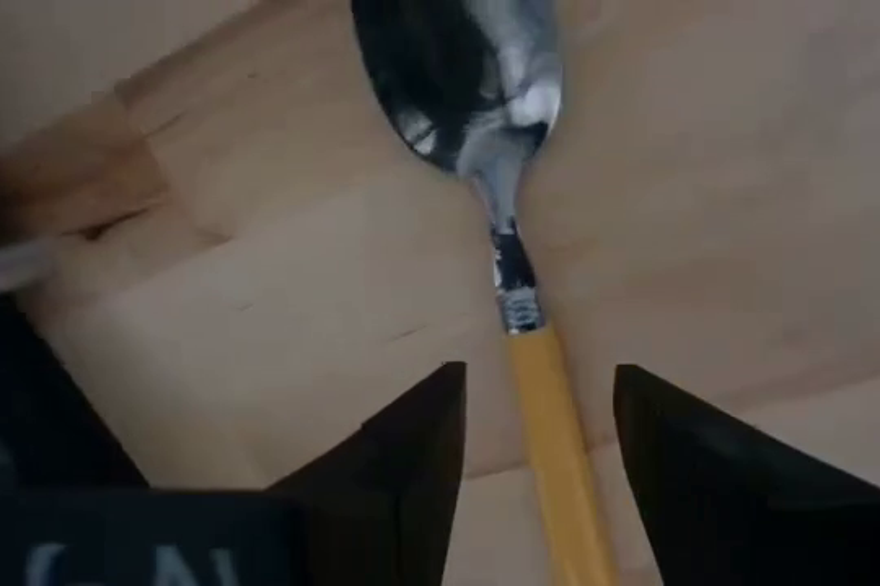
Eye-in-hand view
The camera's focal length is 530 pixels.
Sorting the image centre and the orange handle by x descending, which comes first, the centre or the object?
the object
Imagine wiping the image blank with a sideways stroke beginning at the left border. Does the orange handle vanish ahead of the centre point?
no
